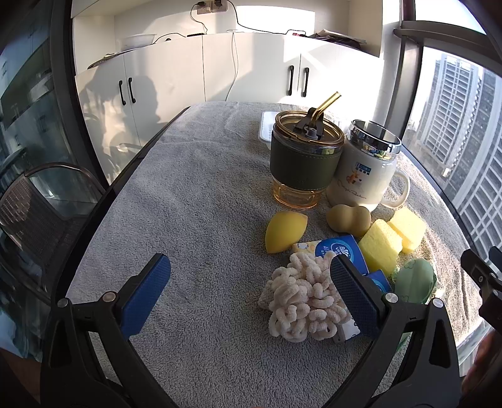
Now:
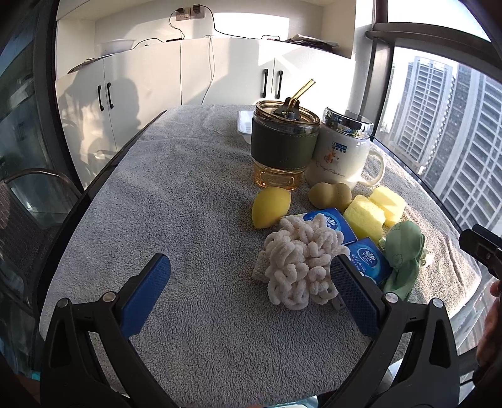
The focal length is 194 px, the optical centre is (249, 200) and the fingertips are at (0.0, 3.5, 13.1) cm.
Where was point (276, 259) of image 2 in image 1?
[279, 298]
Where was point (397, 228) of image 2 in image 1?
[410, 266]
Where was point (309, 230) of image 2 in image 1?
[316, 271]
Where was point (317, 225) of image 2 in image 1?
[326, 265]
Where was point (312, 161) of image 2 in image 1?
[334, 179]
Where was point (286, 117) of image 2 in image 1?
[308, 135]
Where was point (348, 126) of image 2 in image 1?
[374, 145]
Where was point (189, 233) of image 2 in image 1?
[202, 252]
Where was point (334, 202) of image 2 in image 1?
[352, 227]
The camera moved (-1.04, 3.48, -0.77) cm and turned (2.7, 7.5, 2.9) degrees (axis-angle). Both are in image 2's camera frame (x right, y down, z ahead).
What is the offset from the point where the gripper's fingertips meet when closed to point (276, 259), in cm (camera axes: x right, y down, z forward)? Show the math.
Same point in image 1: (279, 298)
Lens distortion: too large to triangulate
Depth ≈ 13.6 cm
Right of the camera ≈ 2.0 cm
Down from the camera ≈ 4.3 cm
From the fingertips = (right, down, depth) − fingertips = (2.0, 4.3, 13.6) − (0.0, 3.5, 13.1) = (2.0, 0.8, 0.5) cm
Would the fingertips close on that exact spot? yes
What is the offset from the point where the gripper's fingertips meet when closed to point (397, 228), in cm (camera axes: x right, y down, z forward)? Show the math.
Same point in image 1: (410, 266)
Lens distortion: too large to triangulate
Depth ≈ 15.5 cm
Right of the camera ≈ 15.2 cm
Down from the camera ≈ 2.8 cm
From the fingertips = (right, down, depth) − fingertips = (15.2, 2.8, 15.5) − (0.0, 3.5, 13.1) = (15.2, -0.7, 2.4) cm
Would the fingertips close on that exact spot? no
